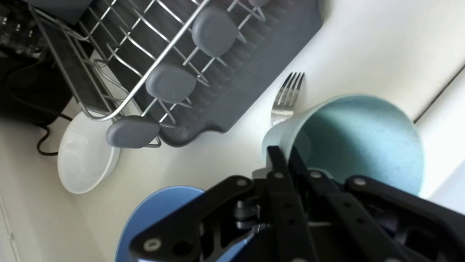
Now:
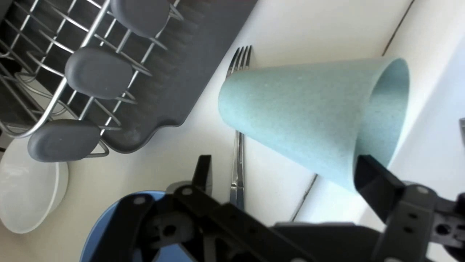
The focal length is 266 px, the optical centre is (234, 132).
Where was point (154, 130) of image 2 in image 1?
[201, 132]
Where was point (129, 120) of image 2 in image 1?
[181, 118]
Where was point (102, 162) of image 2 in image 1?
[150, 148]
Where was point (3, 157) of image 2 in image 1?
[69, 126]
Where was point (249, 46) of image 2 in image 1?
[302, 73]
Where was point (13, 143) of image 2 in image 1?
[79, 116]
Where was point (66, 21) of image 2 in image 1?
[141, 20]
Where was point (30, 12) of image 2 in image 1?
[111, 5]
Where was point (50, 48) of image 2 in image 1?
[123, 41]
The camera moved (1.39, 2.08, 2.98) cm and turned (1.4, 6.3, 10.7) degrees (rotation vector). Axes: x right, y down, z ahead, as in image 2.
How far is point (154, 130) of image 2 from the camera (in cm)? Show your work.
Match in image 1: (201, 132)
Lens distortion: small
Without the rotation = (201, 132) rotated by (-1.4, -6.3, -10.7) degrees = (172, 148)
Parallax in x = 172 - 154 = 18 px
Pixels from centre = 172 - 234 = -62 px
Depth = (focal length * move right - pixels from centre * move ahead) / parallax = (266 * 1.39 - (-62) * 2.98) / 18 = (369.74 - (-184.76)) / 18 = 554.5 / 18 = 30.8 cm
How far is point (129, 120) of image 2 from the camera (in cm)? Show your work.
Match in image 1: (181, 118)
Lens distortion: small
Without the rotation = (181, 118) rotated by (-1.4, -6.3, -10.7) degrees = (149, 137)
Parallax in x = 149 - 129 = 20 px
Pixels from centre = 149 - 234 = -85 px
Depth = (focal length * move right - pixels from centre * move ahead) / parallax = (266 * 1.39 - (-85) * 2.98) / 20 = (369.74 - (-253.3)) / 20 = 623.04 / 20 = 31.2 cm
